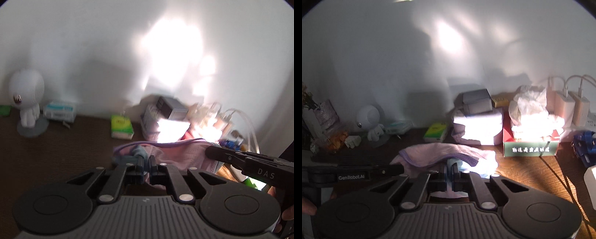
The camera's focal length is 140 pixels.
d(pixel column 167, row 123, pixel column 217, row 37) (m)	0.288
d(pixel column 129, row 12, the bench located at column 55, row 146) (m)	0.329
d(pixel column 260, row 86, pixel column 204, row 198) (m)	0.640
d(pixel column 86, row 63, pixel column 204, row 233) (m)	0.343
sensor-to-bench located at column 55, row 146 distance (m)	0.234
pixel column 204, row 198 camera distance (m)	0.056
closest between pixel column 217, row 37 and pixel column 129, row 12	pixel column 129, row 12
